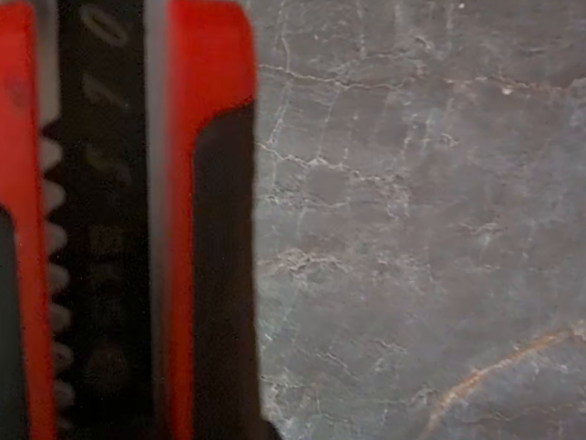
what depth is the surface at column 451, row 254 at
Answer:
30.5 centimeters
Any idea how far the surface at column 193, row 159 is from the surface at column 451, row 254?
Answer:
25.6 centimeters
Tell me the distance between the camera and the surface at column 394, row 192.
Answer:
28.2 centimeters
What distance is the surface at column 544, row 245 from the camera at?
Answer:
32.0 centimeters
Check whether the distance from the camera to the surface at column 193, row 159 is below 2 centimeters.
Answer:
No
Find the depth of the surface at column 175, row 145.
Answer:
6.0 centimeters
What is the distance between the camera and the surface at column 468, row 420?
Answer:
34.9 centimeters
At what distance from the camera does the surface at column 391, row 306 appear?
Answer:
30.6 centimeters
